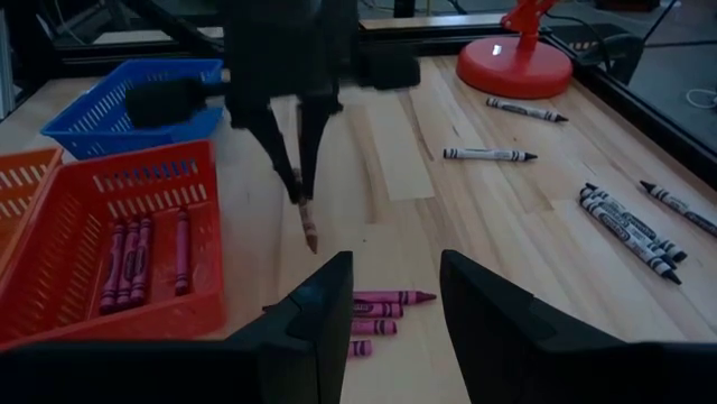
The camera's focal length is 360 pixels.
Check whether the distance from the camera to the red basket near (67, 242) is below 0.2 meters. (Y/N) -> N.
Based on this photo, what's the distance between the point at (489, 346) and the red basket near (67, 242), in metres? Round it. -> About 0.28 meters.
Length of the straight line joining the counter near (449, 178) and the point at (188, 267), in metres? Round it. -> About 0.23 meters.
